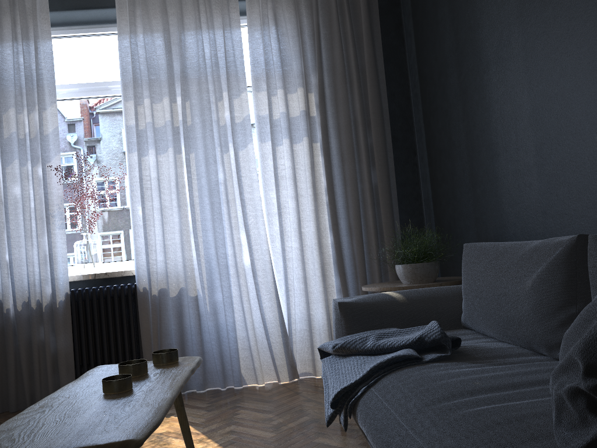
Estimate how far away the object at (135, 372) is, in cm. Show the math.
Endpoints: (102, 391), (176, 349)
Real size ≈ 21.5 cm
Size in the image = √((176 − 102)² + (391 − 349)²) = 85 px
Focal length ≈ 520 px
Distance = focal length × real size ÷ size in the image = 520 × 21.5 ÷ 85 = 131.5 cm
